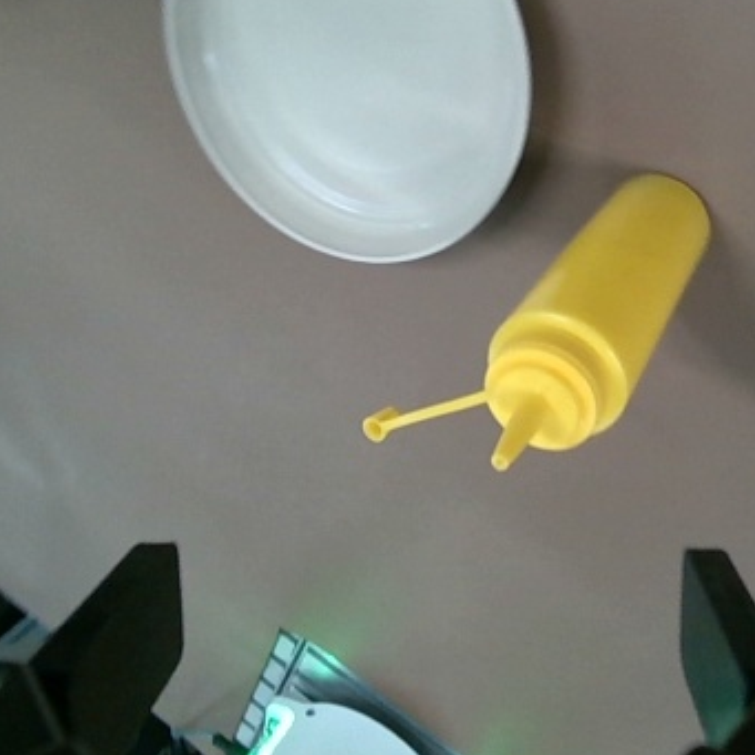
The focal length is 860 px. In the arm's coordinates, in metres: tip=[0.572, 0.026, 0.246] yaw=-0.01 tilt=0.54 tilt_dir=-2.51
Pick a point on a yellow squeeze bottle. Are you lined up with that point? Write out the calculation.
Yellow squeeze bottle: pixel (570, 353)
Going straight down, the gripper lands at: (713, 175)
Error right in the image: about -0.014 m
Error up in the image: about -0.017 m
Image right, in the arm's axes = (cos(yaw), sin(yaw)) = (cos(-0.01), sin(-0.01)) = (1.000, -0.010)
Image up, in the arm's axes = (-sin(yaw), cos(yaw)) = (0.010, 1.000)
Move = error right * image right + error up * image up = -0.014 * (1.000, -0.010) + (-0.017) * (0.010, 1.000) = (-0.014, -0.017) m
New position = tip + move = (0.572, 0.026) + (-0.014, -0.017) = (0.558, 0.009) m
Length of the move = sqrt((-0.014)^2 + (-0.017)^2) = 0.022 m
Lined up (within 0.02 m)? 0.022 >= 0.02, so no
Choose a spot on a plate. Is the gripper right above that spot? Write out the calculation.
Plate: pixel (348, 47)
Going straight down, the gripper lands at: (713, 175)
Error right in the image: about -0.179 m
Error up in the image: about 0.041 m
Image right, in the arm's axes = (cos(yaw), sin(yaw)) = (cos(-0.01), sin(-0.01)) = (1.000, -0.010)
Image up, in the arm's axes = (-sin(yaw), cos(yaw)) = (0.010, 1.000)
Move = error right * image right + error up * image up = -0.179 * (1.000, -0.010) + 0.041 * (0.010, 1.000) = (-0.179, 0.043) m
New position = tip + move = (0.572, 0.026) + (-0.179, 0.043) = (0.393, 0.069) m
Length of the move = sqrt((-0.179)^2 + 0.043^2) = 0.184 m
Lined up (within 0.02 m)? 0.184 >= 0.02, so no
